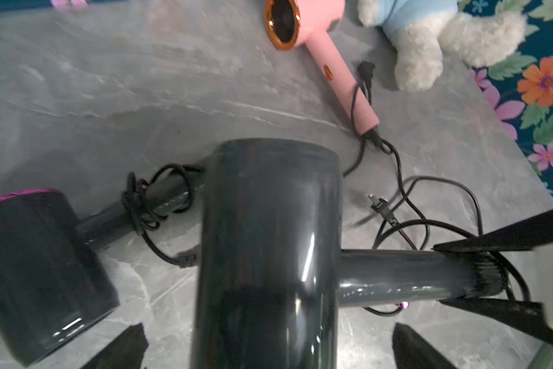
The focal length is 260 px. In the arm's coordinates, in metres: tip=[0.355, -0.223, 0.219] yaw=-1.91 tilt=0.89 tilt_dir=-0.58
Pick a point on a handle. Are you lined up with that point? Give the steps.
Handle: at (320, 44)
Spot straight below the gripper: (274, 338)
Gap right in the picture ≈ 0.114 m
Gap up in the picture ≈ 0.350 m
Picture right, in the arm's axes = (cos(yaw), sin(yaw)) = (cos(-1.91), sin(-1.91)) = (-0.333, -0.943)
Picture up, in the arm's axes = (-sin(yaw), cos(yaw)) = (0.943, -0.333)
Move = gap right × picture right + gap up × picture up = 0.114 × (-0.333, -0.943) + 0.350 × (0.943, -0.333) = (0.292, -0.224) m
New position = tip + move = (0.355, -0.223) + (0.292, -0.224) = (0.647, -0.447) m
Distance to move = √(0.292² + (-0.224)²) = 0.368 m
Lined up (within 0.02 m)? 0.368 ≥ 0.02, so no
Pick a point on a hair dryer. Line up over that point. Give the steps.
Hair dryer: at (304, 7)
Spot straight below the gripper: (274, 338)
Gap right in the picture ≈ 0.078 m
Gap up in the picture ≈ 0.370 m
Picture right, in the arm's axes = (cos(yaw), sin(yaw)) = (cos(-1.91), sin(-1.91)) = (-0.333, -0.943)
Picture up, in the arm's axes = (-sin(yaw), cos(yaw)) = (0.943, -0.333)
Move = gap right × picture right + gap up × picture up = 0.078 × (-0.333, -0.943) + 0.370 × (0.943, -0.333) = (0.323, -0.197) m
New position = tip + move = (0.355, -0.223) + (0.323, -0.197) = (0.678, -0.420) m
Distance to move = √(0.323² + (-0.197)²) = 0.378 m
Lined up before moving (within 0.02 m)? 0.378 ≥ 0.02, so no
